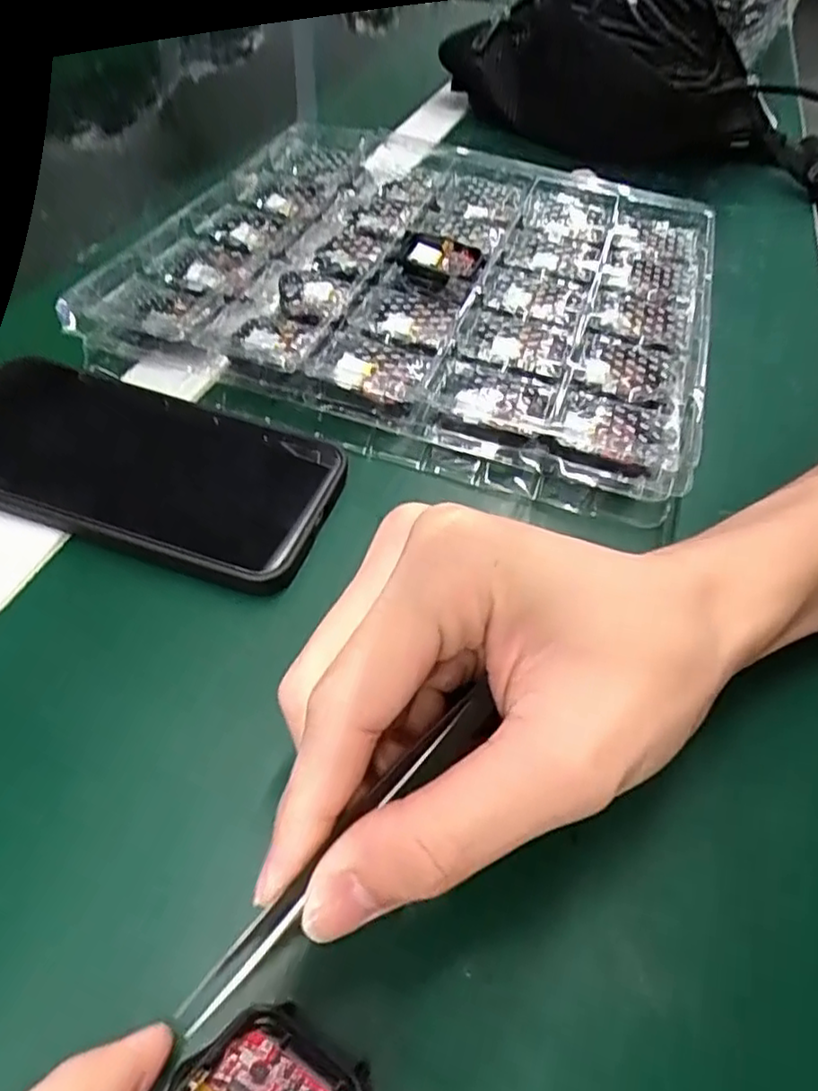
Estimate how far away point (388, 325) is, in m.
0.357
